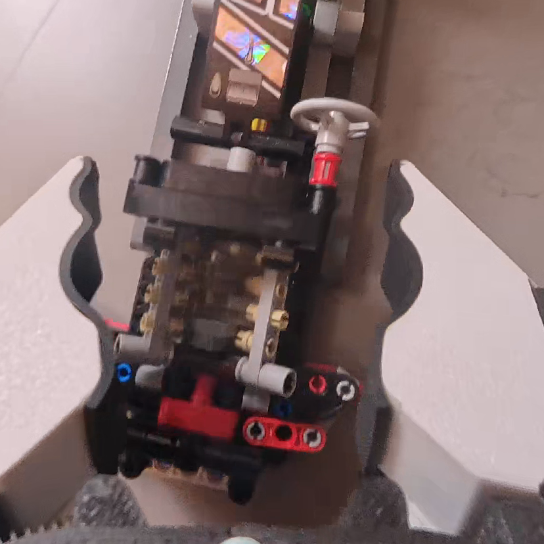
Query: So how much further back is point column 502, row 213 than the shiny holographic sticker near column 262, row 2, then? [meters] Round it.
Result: 0.05 meters
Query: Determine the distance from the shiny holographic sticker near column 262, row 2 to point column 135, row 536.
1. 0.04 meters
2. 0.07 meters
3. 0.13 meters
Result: 3
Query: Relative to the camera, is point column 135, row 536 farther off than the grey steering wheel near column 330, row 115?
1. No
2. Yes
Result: 1
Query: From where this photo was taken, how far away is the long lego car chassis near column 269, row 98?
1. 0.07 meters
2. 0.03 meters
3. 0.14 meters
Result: 3
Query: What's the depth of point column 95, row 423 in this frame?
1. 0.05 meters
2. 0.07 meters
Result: 2
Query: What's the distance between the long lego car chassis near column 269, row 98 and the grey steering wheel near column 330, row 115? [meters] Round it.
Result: 0.02 meters
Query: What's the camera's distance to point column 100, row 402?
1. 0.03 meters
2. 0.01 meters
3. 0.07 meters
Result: 3
